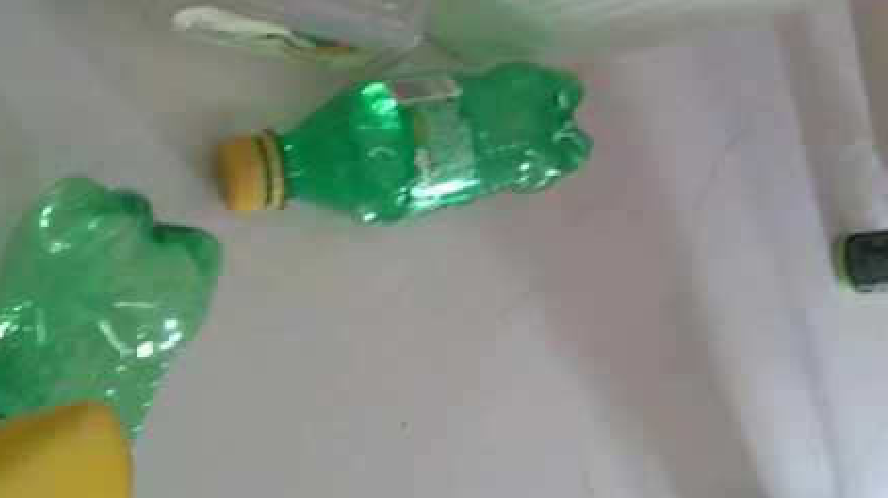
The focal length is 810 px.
### To describe the yellow cap located at (252, 174) compared to the green bottle located at (392, 150) in real life, which word is accurate, bigger or smaller?
Smaller.

### In standard image pixel coordinates, would the check x(the green bottle located at (392, 150)) > x(the yellow cap located at (252, 174)) pass?
Yes.

### To push the green bottle located at (392, 150) toward the yellow cap located at (252, 174), should I put my hand on the left or right side of the green bottle located at (392, 150), as seen from the camera?
Right.

